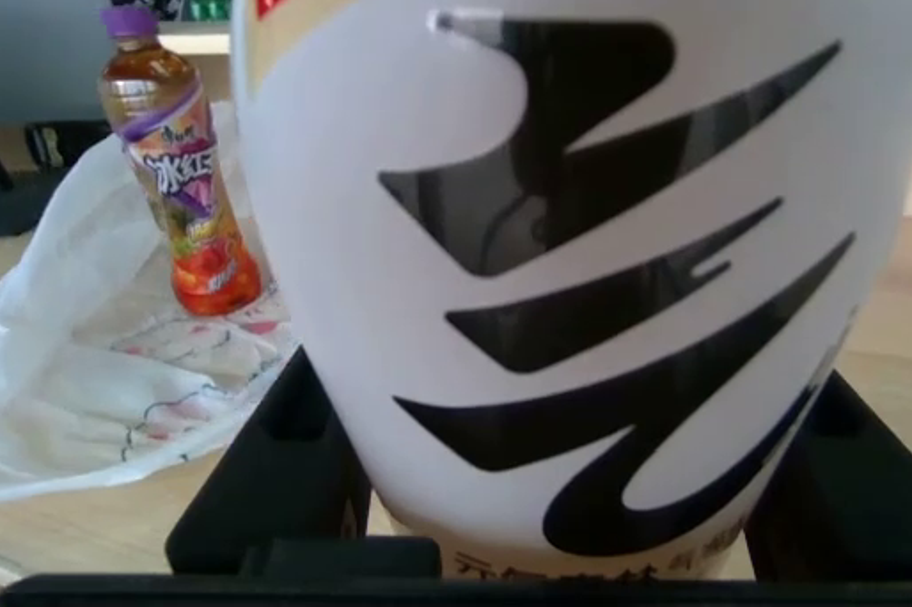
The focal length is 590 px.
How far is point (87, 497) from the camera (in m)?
0.313
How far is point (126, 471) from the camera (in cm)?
29.3
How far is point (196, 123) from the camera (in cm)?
39.9
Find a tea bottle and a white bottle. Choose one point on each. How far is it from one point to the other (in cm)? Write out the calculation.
Tea bottle: pixel (174, 171), depth ≈ 40.0 cm
White bottle: pixel (591, 272), depth ≈ 5.2 cm
Gap across the image ≈ 24.7 cm
Depth gap = 40.0 − 5.2 = 34.8 cm
Straight-line distance = √(gap across the image² + depth gap²) = √(24.7² + 34.8²) = 42.7 cm
